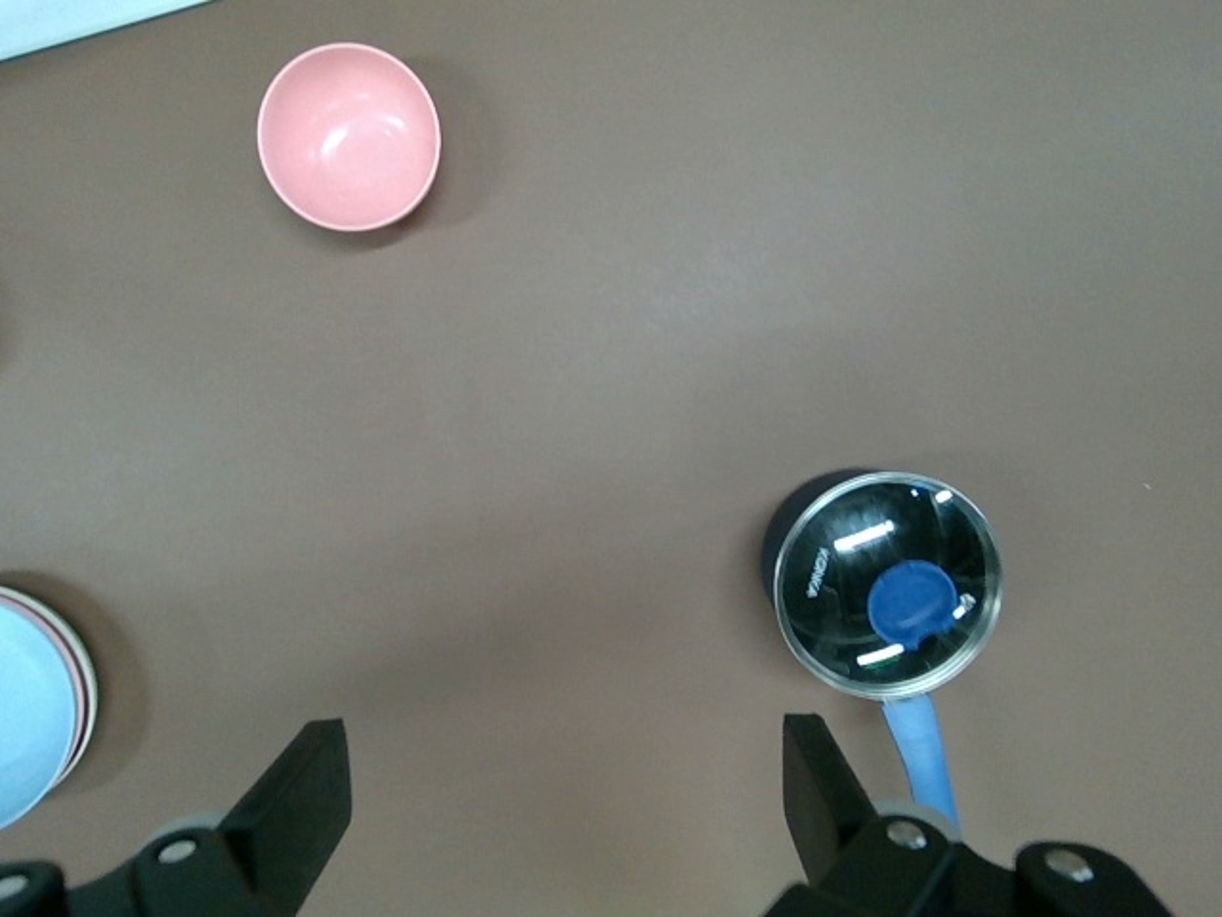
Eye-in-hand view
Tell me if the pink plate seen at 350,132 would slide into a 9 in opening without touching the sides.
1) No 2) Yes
2
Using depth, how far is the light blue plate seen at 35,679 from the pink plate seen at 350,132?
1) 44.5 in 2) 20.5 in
2
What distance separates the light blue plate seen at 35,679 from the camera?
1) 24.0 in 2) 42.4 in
1
